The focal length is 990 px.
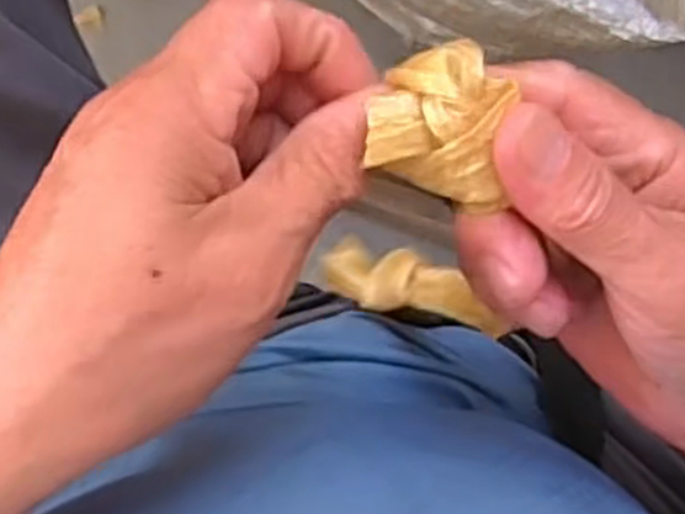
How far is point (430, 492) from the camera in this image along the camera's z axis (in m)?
0.293

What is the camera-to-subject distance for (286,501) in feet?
0.944

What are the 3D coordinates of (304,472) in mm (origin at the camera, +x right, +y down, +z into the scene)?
(-9, 60, 297)

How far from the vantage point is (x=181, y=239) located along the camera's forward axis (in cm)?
22.5

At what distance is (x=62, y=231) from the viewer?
0.224m

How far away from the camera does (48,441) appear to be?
0.229 meters

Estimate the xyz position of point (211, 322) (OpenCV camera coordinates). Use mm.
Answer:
(-28, 13, 229)

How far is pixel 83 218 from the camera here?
0.730ft

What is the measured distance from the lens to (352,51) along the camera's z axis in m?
0.256

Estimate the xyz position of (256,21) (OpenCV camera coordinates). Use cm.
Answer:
(-2.0, -5.8, 24.0)

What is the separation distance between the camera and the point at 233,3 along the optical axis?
0.786ft

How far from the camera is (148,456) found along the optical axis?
30.4 cm
